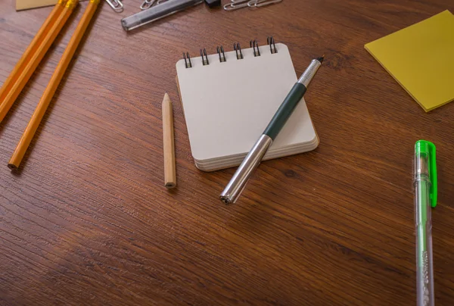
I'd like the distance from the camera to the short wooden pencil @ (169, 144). around 0.460 m
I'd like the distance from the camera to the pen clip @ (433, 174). around 0.439 m
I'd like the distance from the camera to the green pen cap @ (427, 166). around 0.439 m
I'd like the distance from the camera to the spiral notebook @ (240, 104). around 0.464 m
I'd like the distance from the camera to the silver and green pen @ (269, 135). around 0.442 m
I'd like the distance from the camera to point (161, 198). around 0.442 m
